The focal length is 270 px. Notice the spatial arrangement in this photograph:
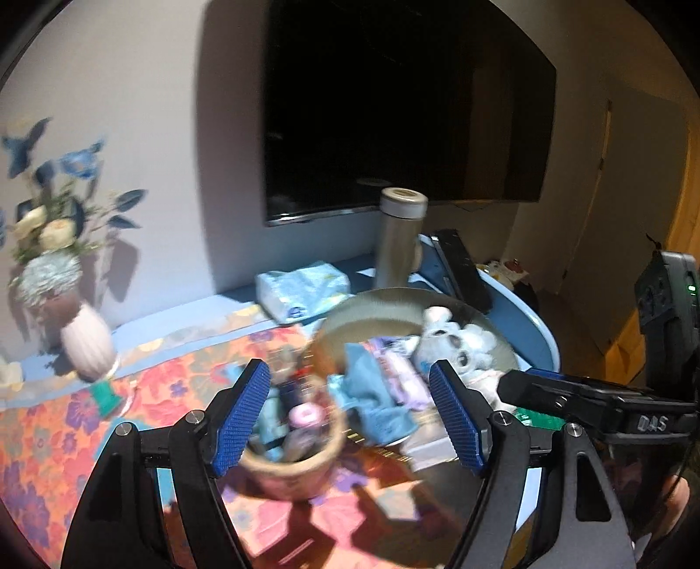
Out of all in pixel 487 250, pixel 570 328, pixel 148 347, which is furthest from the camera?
pixel 570 328

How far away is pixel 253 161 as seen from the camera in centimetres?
38.7

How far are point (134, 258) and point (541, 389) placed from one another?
53.6cm

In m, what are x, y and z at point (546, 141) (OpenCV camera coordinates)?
(0.684, -0.517, 0.618)

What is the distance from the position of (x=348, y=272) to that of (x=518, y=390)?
478mm

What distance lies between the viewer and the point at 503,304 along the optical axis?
1.359ft

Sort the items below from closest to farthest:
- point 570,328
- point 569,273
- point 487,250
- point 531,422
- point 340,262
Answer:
point 531,422 < point 340,262 < point 487,250 < point 570,328 < point 569,273

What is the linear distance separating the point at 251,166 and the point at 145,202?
18.7 cm

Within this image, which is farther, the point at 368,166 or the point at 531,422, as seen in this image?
the point at 368,166

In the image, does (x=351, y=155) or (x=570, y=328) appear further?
(x=570, y=328)

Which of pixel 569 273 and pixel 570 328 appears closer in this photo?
pixel 570 328

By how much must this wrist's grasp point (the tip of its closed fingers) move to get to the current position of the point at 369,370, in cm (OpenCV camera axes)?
(2.5, 5.1, 15.7)

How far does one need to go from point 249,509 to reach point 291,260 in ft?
1.469

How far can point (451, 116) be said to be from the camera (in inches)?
15.98

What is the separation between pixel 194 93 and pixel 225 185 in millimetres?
168

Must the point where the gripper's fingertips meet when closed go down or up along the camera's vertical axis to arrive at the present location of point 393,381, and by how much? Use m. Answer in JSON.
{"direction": "down", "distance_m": 0.061}

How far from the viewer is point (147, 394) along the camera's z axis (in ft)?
0.918

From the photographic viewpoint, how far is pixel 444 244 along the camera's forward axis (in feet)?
1.410

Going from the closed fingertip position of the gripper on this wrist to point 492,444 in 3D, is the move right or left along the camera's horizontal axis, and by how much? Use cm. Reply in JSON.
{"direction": "right", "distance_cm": 4.2}

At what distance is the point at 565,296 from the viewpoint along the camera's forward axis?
1.822 m

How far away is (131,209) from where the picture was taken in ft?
1.016

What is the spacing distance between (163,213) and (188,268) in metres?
0.115

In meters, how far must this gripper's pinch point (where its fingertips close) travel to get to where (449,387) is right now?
0.056

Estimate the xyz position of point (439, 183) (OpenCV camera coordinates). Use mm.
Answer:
(186, -218, 484)

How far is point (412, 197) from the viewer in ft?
1.267

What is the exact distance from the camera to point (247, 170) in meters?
0.391

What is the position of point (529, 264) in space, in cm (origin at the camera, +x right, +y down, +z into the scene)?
(107.4, -16.5, 131.5)
